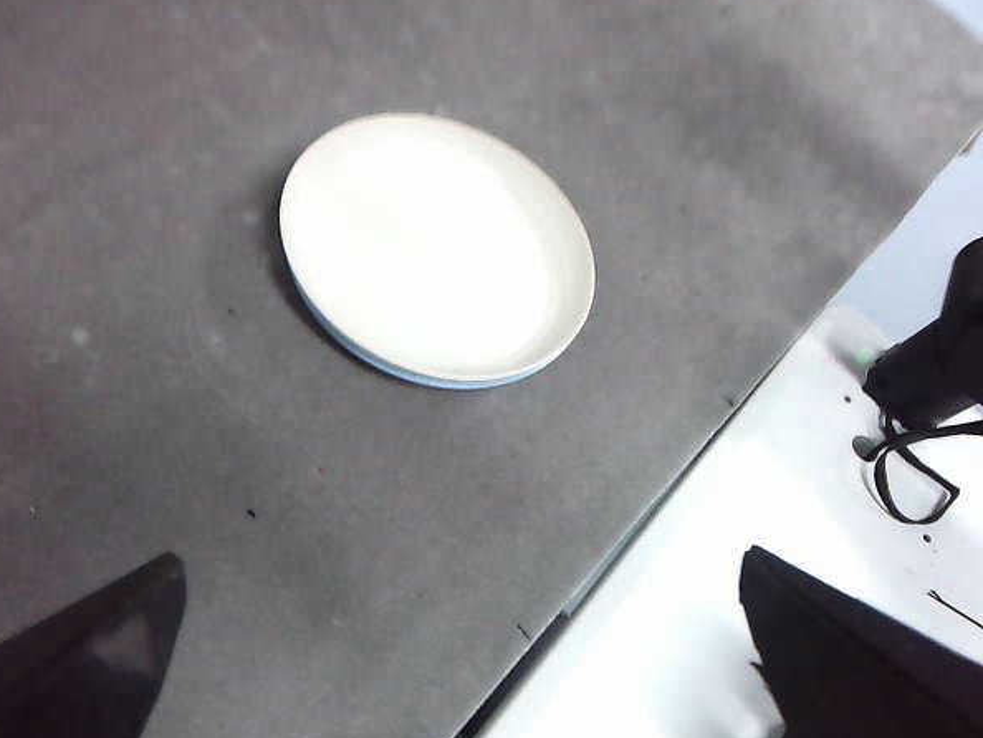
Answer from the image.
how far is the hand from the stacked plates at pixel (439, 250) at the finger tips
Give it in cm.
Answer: About 39.8 cm
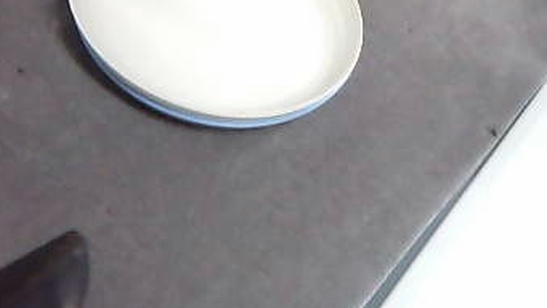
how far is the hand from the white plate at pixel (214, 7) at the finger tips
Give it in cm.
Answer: About 43.2 cm
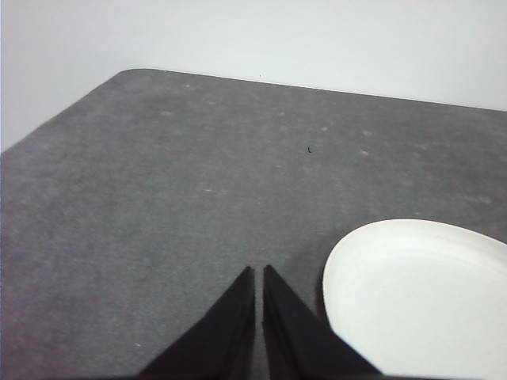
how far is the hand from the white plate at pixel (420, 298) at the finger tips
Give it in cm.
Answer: About 21.2 cm
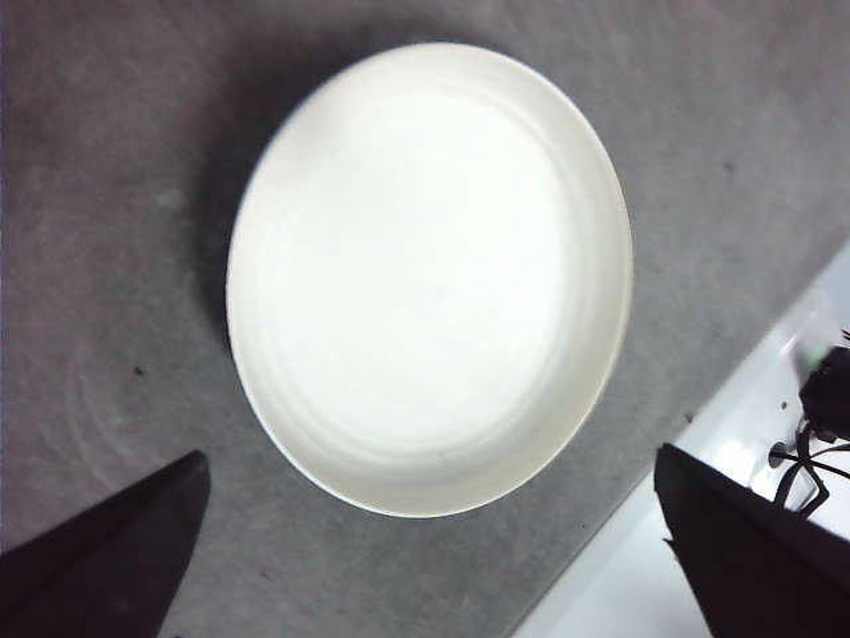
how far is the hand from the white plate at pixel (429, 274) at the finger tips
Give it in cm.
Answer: About 17.4 cm
